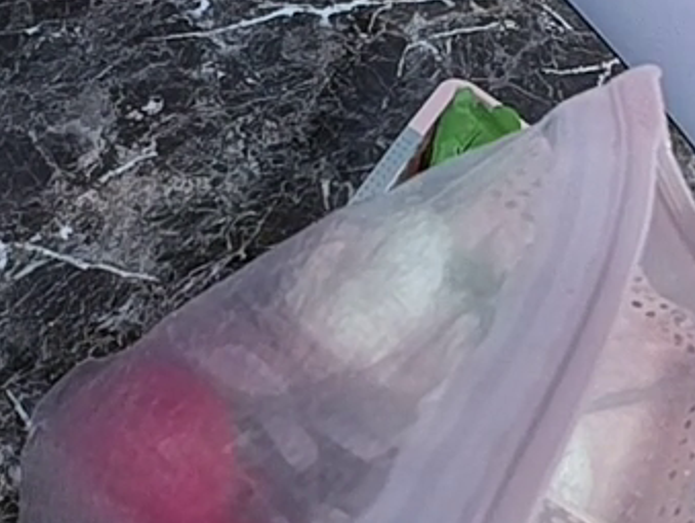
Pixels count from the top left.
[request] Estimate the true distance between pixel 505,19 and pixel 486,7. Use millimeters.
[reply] About 21 millimeters.
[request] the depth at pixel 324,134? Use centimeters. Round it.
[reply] About 49 centimeters.
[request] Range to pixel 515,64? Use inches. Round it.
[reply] About 23 inches.
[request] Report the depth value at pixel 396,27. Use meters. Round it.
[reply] About 0.56 meters.
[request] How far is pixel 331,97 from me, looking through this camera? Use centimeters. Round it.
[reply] About 50 centimeters.
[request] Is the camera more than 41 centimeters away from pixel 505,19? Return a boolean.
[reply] True
